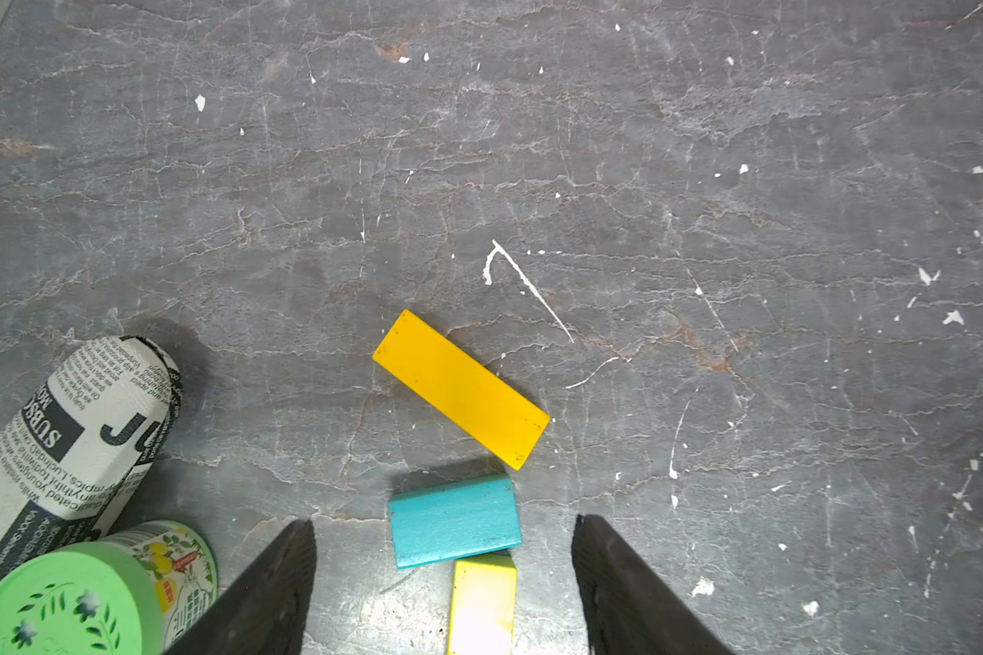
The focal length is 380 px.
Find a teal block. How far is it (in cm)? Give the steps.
Position in the image: (456, 522)
Edge pixels: (391, 533), (516, 508)
Apparent size = √((516 - 391)² + (533 - 508)²) = 127 px
Actual size ≈ 6.1 cm
Depth = focal length · actual size / apparent size = 380 · 6.1 / 127 = 18.3 cm
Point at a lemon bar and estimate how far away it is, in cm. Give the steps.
Position in the image: (481, 620)
Edge pixels: (450, 617), (514, 623)
Apparent size = √((514 - 450)² + (623 - 617)²) = 64 px
Actual size ≈ 3.0 cm
Depth = focal length · actual size / apparent size = 380 · 3.0 / 64 = 17.8 cm
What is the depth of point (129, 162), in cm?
23.4
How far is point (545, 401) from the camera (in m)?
0.209
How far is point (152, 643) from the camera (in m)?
0.144
